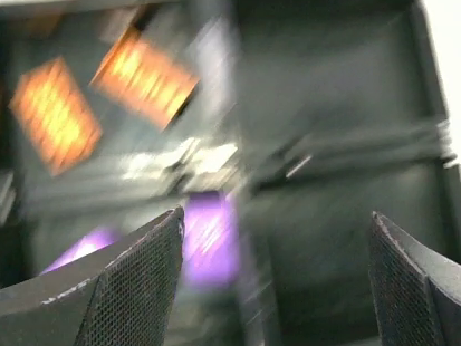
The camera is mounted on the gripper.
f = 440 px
### Straight-line distance, gripper fingertips to the purple lego at [211, 230]? Answer in centimeters. No need to be exact.
~17 centimetres

